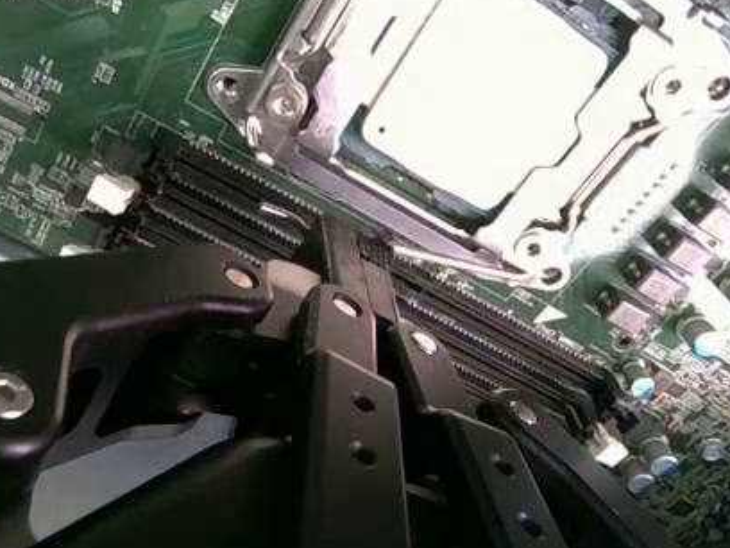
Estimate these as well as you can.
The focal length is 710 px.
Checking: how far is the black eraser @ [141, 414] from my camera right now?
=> I don't see a black eraser.
Tell me the distance from the viewpoint to the cpu @ [489, 61].
=> About 0.153 m.
